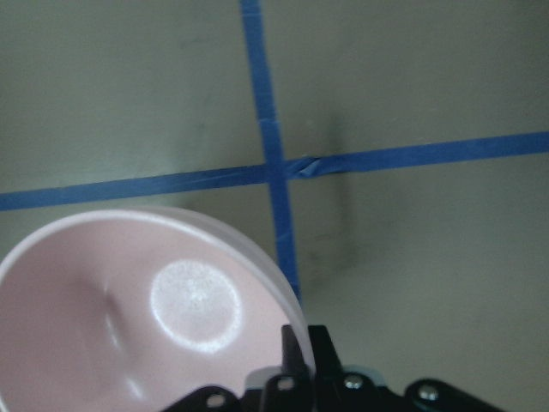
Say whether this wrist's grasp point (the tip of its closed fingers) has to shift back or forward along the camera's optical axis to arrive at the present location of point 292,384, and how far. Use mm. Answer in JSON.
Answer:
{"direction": "back", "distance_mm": 48}

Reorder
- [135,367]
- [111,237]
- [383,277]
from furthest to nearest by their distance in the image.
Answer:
[383,277]
[135,367]
[111,237]

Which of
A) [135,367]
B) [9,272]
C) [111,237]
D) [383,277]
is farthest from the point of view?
[383,277]

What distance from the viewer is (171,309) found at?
184 millimetres

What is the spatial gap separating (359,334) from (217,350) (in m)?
0.078

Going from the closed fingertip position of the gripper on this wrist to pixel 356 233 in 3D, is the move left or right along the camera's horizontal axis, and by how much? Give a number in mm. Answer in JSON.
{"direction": "right", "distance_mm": 29}

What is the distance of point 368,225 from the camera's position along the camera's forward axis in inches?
7.96

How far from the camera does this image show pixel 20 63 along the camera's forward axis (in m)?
0.206

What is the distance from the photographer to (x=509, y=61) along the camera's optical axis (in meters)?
0.181

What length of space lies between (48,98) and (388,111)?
0.174 meters

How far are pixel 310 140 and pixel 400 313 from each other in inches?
4.00

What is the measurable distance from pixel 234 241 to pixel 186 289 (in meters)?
0.045

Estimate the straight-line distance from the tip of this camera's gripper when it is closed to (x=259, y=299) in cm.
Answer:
2.8

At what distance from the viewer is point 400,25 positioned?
18.3 centimetres

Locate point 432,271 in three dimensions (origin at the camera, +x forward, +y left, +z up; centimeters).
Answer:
(20.3, -8.0, -3.3)

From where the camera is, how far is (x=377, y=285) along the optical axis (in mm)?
208

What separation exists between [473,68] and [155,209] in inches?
6.11

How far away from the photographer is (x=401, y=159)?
0.194 m

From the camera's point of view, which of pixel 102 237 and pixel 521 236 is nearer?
pixel 102 237

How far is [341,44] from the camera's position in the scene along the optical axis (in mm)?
187

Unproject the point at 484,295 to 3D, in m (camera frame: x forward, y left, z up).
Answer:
(0.201, -0.106, -0.045)

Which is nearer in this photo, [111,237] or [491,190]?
[111,237]

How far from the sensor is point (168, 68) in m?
0.198

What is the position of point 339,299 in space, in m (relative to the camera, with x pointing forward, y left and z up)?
(0.212, -0.034, -0.049)

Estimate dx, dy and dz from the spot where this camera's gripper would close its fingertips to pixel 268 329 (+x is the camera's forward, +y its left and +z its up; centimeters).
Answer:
(1.0, 1.5, 0.6)

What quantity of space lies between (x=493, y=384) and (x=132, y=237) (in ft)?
0.647
